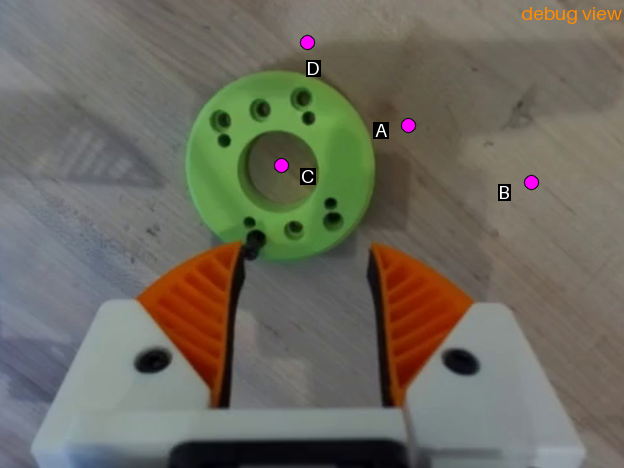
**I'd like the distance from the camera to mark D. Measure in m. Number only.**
0.222

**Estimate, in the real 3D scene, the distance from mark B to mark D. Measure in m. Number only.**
0.128

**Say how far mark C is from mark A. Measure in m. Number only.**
0.065

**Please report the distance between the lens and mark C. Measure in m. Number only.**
0.237

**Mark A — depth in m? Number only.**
0.231

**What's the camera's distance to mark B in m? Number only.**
0.236

